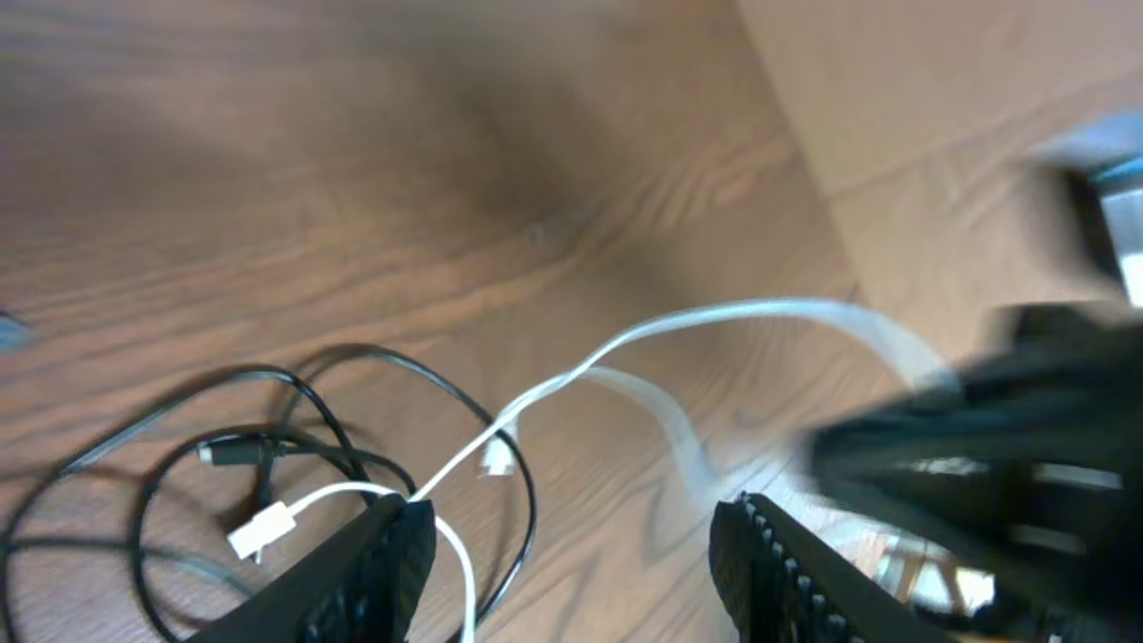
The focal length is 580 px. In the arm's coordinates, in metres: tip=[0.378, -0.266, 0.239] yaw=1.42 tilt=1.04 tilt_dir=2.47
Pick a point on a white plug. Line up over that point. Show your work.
White plug: pixel (272, 524)
Spot straight below the gripper: (233, 542)
Gap right in the picture ≈ 0.016 m
Gap up in the picture ≈ 0.008 m
Picture right, in the arm's axes = (cos(yaw), sin(yaw)) = (cos(1.42), sin(1.42)) = (0.150, 0.989)
Picture up, in the arm's axes = (-sin(yaw), cos(yaw)) = (-0.989, 0.150)
Move = gap right × picture right + gap up × picture up = 0.016 × (0.150, 0.989) + 0.008 × (-0.989, 0.150) = (-0.006, 0.017) m
Goal = tip + move = (0.378, -0.266) + (-0.006, 0.017) = (0.372, -0.249) m
Distance to move = √((-0.006)² + 0.017²) = 0.018 m
Lined up before moving (within 0.02 m)? 0.018 < 0.02, so yes
